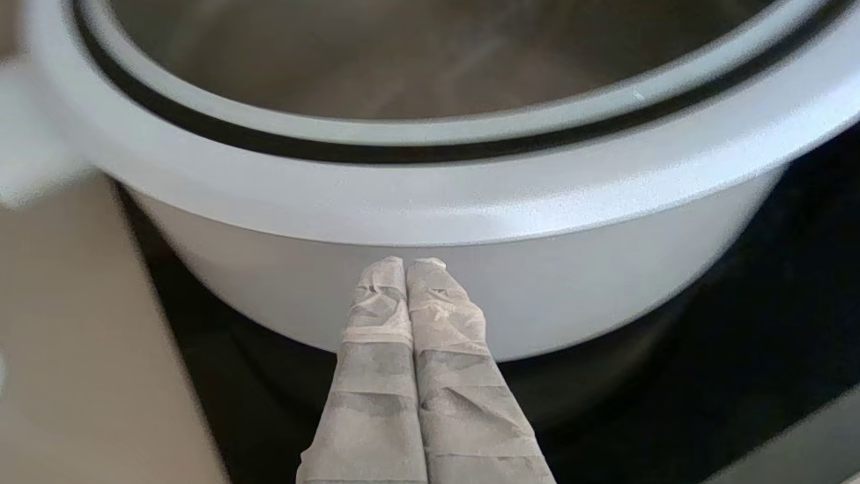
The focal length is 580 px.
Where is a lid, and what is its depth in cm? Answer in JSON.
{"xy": [358, 65], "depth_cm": 35.0}
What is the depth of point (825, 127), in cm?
14.1
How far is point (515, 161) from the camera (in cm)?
14.3
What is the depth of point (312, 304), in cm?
21.9
